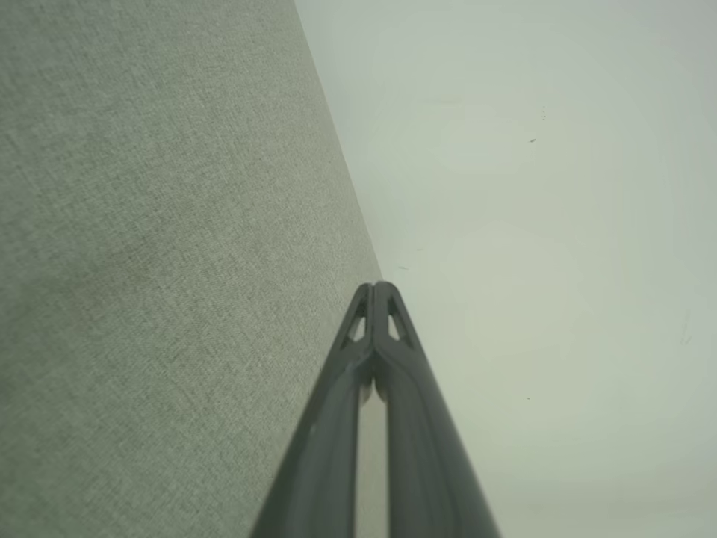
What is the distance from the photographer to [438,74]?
43.6cm

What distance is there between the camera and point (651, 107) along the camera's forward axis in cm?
39.5

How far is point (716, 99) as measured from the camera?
0.377 m

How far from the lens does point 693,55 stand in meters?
0.370

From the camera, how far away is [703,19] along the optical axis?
13.95 inches

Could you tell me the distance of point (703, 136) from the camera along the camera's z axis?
1.285 feet

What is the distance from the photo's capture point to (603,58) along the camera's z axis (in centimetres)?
39.0

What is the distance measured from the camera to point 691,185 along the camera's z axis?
1.347 ft
